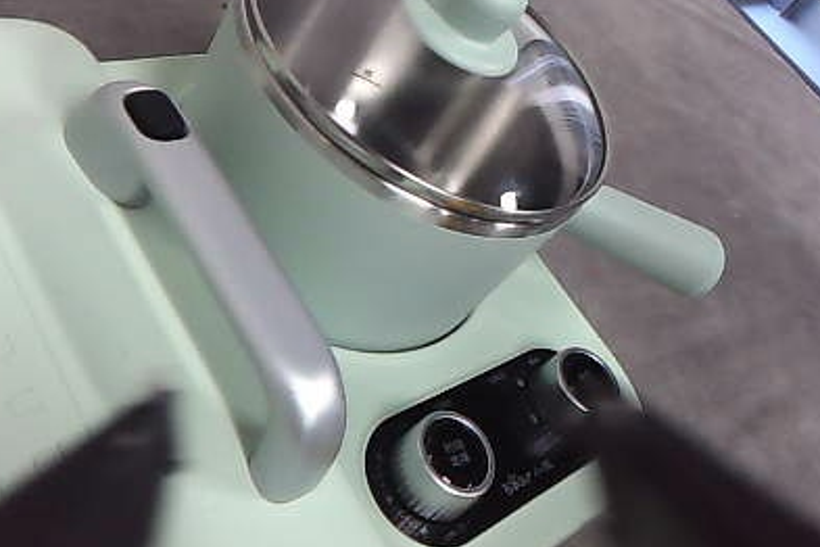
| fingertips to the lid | 23 cm |
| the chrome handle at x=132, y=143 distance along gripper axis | 17 cm |
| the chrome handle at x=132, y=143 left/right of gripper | left |
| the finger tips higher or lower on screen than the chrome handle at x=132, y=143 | lower |
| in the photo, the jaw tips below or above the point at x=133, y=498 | above |
